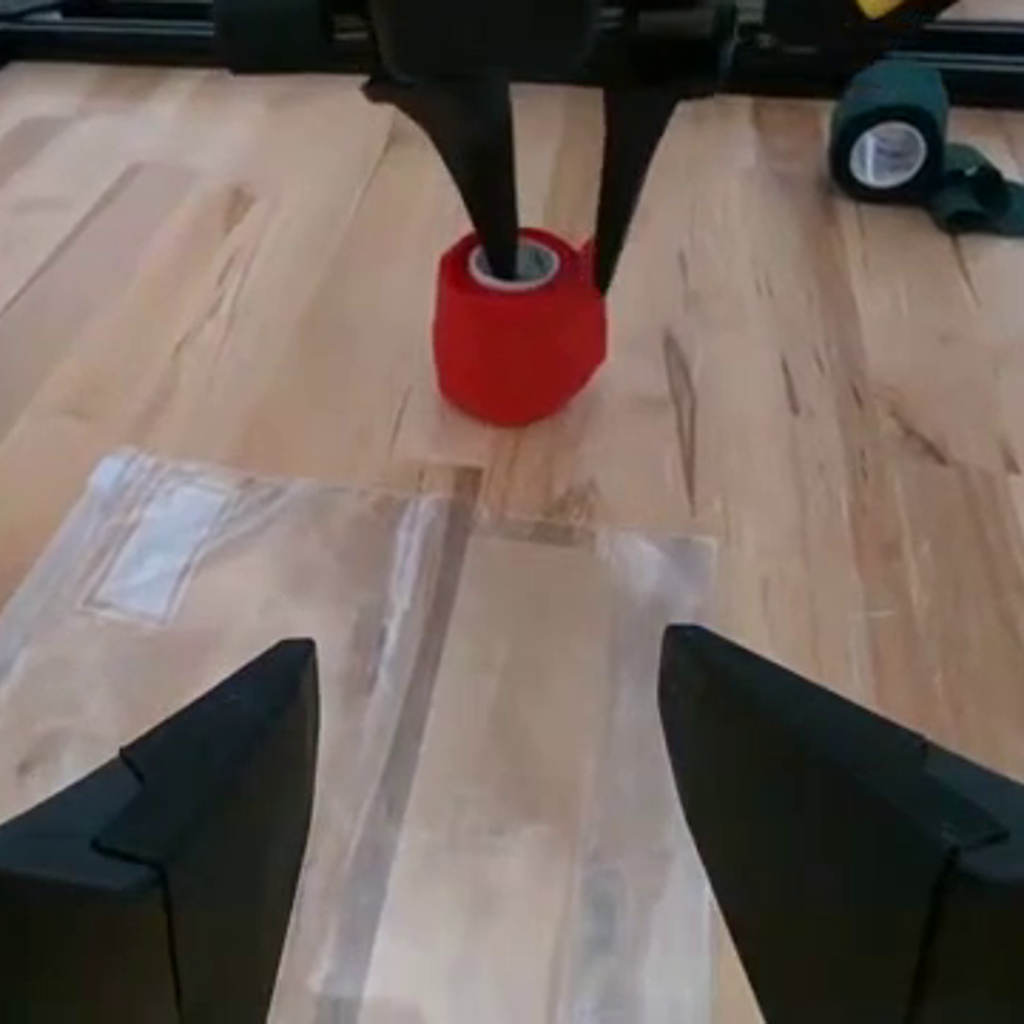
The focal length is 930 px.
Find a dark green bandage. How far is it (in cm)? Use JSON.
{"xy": [908, 137], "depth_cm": 41.0}
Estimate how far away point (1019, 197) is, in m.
0.425
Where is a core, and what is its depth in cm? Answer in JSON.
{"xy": [516, 263], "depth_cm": 30.9}
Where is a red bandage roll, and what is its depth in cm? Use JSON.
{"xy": [516, 331], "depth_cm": 30.9}
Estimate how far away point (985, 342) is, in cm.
35.9
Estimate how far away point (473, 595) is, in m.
0.286
